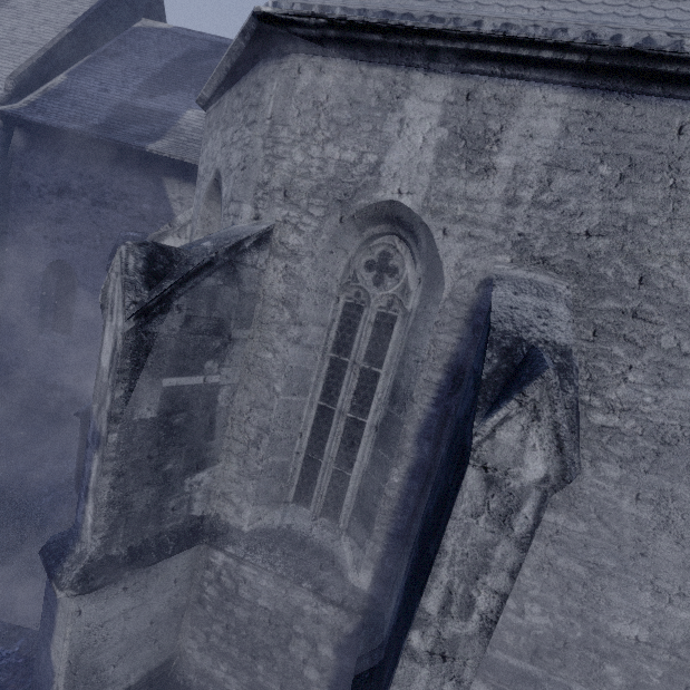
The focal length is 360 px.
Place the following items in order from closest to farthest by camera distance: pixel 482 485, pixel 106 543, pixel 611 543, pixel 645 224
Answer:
pixel 482 485 < pixel 645 224 < pixel 611 543 < pixel 106 543

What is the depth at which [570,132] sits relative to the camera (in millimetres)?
2906

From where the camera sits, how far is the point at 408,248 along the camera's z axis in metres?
3.62

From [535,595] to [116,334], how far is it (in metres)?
4.50

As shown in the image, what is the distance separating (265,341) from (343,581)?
2.73m

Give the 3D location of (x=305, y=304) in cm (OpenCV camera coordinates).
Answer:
(-40, -42, 372)

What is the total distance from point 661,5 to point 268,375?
4.91 metres

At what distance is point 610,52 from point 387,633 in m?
5.04

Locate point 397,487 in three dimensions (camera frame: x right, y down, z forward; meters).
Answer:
(0.54, 1.46, 3.61)

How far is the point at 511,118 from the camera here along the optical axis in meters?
3.01

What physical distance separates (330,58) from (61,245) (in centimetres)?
918

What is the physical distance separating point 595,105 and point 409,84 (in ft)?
5.00

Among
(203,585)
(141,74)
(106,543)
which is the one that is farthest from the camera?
(141,74)

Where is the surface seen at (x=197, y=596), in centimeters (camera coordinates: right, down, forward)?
(-176, 301, 424)

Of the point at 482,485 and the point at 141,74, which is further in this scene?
the point at 141,74

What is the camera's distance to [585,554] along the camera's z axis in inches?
126

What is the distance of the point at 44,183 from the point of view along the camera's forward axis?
901 cm

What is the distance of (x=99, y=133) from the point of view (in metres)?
8.23

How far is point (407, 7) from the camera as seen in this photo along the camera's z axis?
3.25 m

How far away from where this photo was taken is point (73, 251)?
9192 millimetres

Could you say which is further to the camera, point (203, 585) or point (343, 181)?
point (203, 585)

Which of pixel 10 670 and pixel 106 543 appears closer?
pixel 106 543

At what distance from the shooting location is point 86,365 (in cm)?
964
